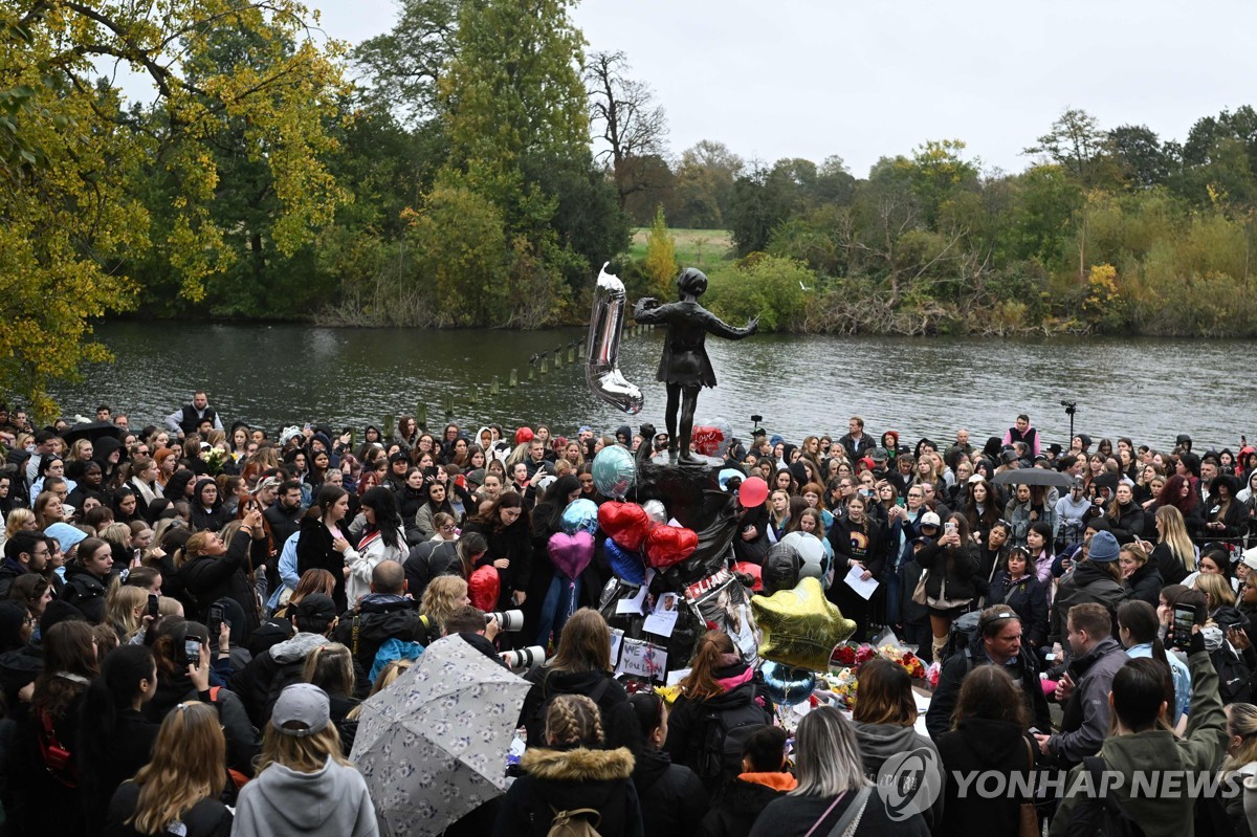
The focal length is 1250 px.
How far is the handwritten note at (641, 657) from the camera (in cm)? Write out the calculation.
Opposite edges: (619, 655), (666, 664)
Real size ~ 31.9 cm
Apparent size = sqrt((666 - 619)**2 + (664 - 655)**2) = 48 px
Distance = focal length * real size / apparent size = 1250 * 31.9 / 48 = 830.7 cm
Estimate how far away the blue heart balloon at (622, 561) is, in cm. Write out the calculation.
Opposite edges: (606, 538), (644, 583)
Real size ~ 40.6 cm
Apparent size = sqrt((644 - 606)**2 + (583 - 538)**2) = 59 px
Distance = focal length * real size / apparent size = 1250 * 40.6 / 59 = 860.2 cm
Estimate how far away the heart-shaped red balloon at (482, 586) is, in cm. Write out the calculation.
Opposite edges: (484, 564), (484, 612)
Real size ~ 31.3 cm
Apparent size = 612 - 564 = 48 px
Distance = focal length * real size / apparent size = 1250 * 31.3 / 48 = 815.1 cm
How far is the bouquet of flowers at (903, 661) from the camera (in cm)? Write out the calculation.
Opposite edges: (880, 646), (925, 678)
Real size ~ 41.2 cm
Apparent size = sqrt((925 - 880)**2 + (678 - 646)**2) = 55 px
Distance = focal length * real size / apparent size = 1250 * 41.2 / 55 = 936.4 cm
